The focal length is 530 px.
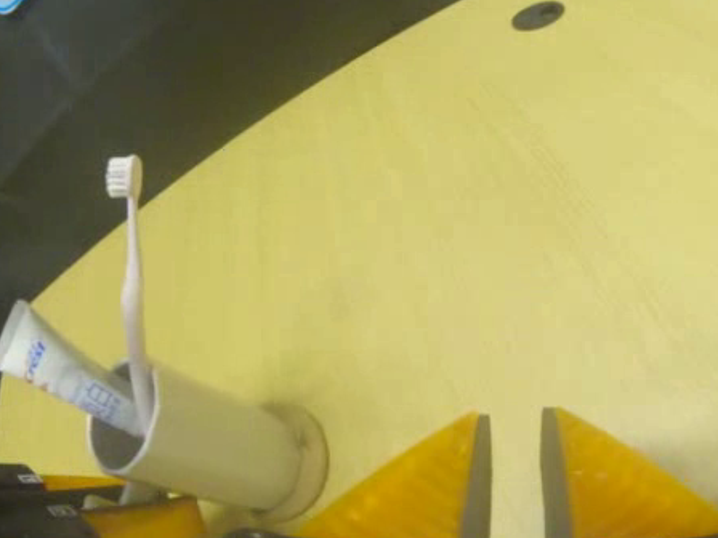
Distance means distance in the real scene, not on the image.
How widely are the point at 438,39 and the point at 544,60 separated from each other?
15.1 cm

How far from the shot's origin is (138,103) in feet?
1.752

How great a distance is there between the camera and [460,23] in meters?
0.487

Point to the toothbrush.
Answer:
(129,284)

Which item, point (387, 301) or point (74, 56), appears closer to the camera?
point (387, 301)

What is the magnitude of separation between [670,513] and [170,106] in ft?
1.962

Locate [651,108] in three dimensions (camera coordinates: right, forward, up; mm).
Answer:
(192, 298, 124)

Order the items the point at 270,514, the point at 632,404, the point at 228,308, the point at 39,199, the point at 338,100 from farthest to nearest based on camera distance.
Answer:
the point at 39,199, the point at 338,100, the point at 228,308, the point at 270,514, the point at 632,404

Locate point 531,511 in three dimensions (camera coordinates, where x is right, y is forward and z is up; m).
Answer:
(0.072, 0.210, -0.129)

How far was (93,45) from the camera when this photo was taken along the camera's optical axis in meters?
0.463

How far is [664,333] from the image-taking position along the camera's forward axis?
0.225 meters

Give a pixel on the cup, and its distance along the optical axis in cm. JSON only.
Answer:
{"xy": [210, 445], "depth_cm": 23.3}

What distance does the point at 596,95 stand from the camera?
332 millimetres

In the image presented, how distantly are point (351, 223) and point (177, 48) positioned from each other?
30.1cm

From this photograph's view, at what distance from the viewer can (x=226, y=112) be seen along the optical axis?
565 millimetres

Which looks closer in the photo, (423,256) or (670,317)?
(670,317)

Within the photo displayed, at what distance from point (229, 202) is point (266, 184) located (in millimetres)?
51

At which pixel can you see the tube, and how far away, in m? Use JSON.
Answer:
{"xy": [48, 364], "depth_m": 0.186}

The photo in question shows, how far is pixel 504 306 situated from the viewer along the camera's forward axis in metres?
0.286

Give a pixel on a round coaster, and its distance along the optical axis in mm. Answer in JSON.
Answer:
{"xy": [311, 460], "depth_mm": 290}

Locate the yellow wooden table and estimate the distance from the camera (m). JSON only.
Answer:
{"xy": [680, 252], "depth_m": 0.244}

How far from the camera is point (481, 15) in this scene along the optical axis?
0.475m
